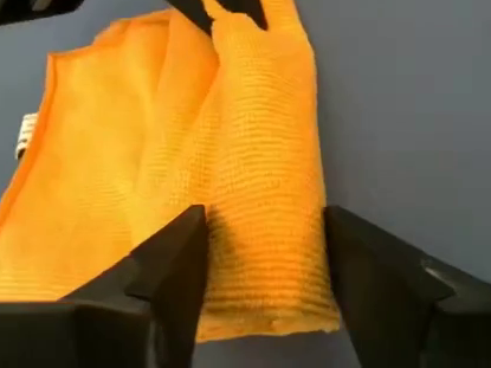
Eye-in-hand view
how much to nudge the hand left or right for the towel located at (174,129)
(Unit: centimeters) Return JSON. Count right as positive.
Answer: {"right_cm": -3.0}
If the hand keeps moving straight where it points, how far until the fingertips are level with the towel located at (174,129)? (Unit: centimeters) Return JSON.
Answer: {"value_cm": 4.0}
